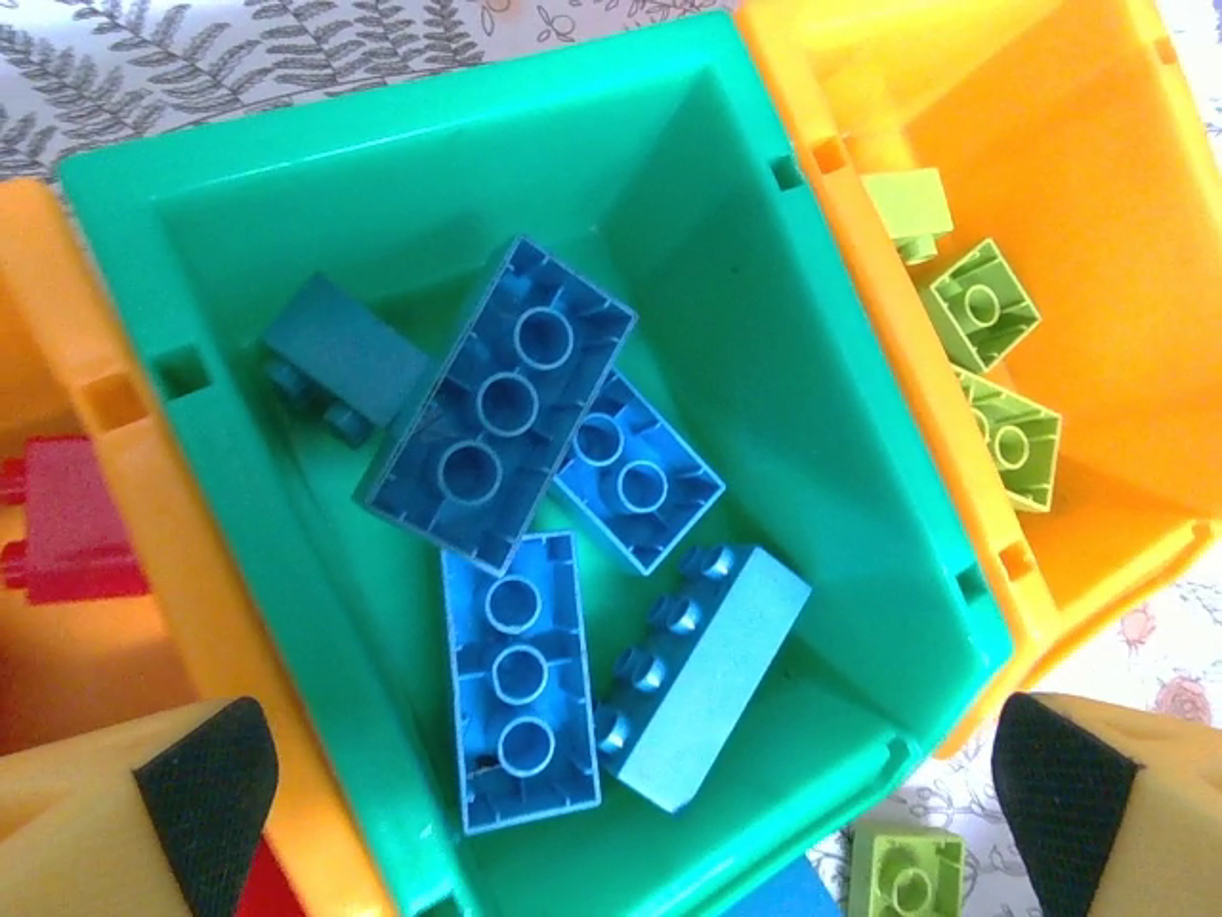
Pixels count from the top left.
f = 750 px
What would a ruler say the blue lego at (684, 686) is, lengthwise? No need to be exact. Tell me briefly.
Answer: Looks like 62 millimeters.
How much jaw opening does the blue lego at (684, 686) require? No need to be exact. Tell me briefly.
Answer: It's about 30 millimeters across.
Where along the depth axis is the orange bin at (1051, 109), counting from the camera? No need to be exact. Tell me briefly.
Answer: I'd estimate 206 millimeters.
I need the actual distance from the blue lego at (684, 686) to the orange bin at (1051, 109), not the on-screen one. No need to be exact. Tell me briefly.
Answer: Close to 187 millimeters.
